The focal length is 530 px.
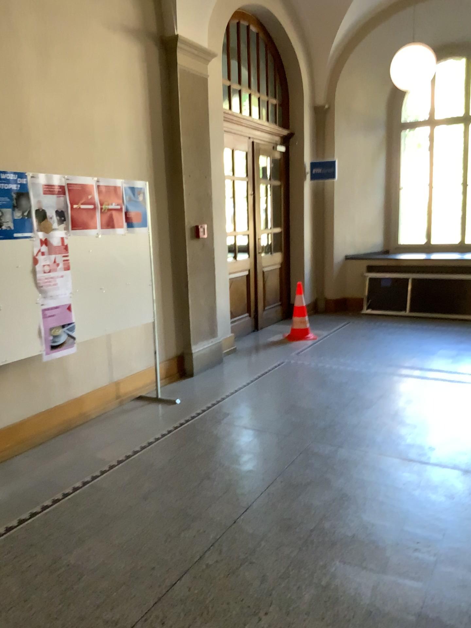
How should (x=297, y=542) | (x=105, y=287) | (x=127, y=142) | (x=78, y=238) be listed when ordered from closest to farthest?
(x=297, y=542) → (x=78, y=238) → (x=105, y=287) → (x=127, y=142)

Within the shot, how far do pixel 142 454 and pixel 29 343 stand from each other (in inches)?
42.5

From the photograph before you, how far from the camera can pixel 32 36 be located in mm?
3674

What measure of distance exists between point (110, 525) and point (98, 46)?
3579mm

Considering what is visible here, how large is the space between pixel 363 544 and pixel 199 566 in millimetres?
811

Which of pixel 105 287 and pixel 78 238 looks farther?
pixel 105 287

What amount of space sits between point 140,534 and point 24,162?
260 centimetres

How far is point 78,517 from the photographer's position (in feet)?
9.49

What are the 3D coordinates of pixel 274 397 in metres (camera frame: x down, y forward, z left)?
(0.81, 4.72, -0.36)

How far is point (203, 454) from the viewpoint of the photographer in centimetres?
366

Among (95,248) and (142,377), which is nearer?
(95,248)

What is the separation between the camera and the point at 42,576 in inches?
95.0

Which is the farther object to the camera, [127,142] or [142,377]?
[142,377]

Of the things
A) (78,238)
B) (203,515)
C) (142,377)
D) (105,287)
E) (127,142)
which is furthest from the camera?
(142,377)

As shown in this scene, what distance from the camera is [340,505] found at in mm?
2938

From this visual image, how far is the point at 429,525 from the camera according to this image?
8.98 ft

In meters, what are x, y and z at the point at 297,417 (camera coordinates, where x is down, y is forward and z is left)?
(0.89, 4.25, -0.50)

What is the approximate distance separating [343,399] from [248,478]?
1.61m

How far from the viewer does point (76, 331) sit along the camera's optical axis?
12.6 ft

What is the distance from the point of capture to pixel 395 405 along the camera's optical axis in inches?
176

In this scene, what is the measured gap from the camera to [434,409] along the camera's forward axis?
4.34 m

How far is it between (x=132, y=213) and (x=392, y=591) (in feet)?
10.7

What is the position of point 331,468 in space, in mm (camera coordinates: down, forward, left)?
(1037, 3375, -621)
